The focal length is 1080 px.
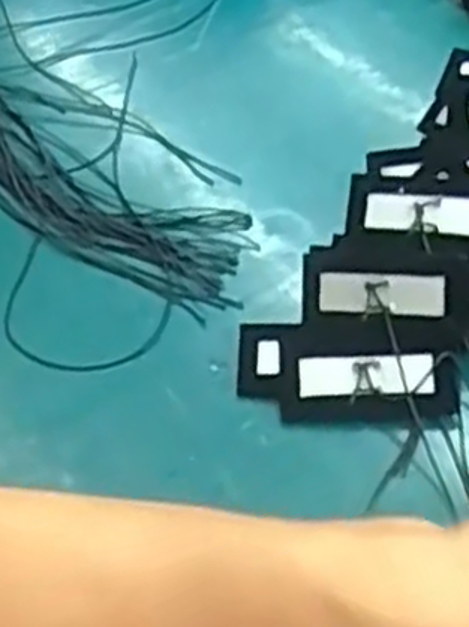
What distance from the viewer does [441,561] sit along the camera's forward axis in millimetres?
301

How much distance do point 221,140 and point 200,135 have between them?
0.040 ft

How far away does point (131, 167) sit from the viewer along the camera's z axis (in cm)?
56.9

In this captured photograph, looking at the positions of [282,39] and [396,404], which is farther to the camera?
[282,39]

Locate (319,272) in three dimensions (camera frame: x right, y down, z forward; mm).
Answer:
(38, -19, 476)

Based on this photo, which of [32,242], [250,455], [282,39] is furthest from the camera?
[282,39]

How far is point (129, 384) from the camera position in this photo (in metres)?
0.479

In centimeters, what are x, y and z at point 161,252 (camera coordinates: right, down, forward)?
(-3.6, -3.0, 52.6)

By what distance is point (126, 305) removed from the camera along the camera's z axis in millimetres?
507

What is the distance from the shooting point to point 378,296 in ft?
1.499

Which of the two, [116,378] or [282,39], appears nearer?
[116,378]

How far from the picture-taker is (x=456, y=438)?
452mm

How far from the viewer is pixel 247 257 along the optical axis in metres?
0.520

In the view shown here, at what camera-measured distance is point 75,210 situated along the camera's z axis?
1.799 feet

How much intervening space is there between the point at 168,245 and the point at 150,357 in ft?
0.220

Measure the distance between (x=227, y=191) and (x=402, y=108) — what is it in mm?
113

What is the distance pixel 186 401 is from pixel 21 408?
0.074m

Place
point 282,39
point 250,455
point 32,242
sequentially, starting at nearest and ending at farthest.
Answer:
point 250,455 < point 32,242 < point 282,39

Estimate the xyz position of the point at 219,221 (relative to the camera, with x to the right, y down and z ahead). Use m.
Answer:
(-0.008, -0.046, 0.537)

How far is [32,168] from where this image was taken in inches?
22.24

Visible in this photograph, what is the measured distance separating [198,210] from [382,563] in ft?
0.902

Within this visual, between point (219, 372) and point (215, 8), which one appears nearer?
point (219, 372)
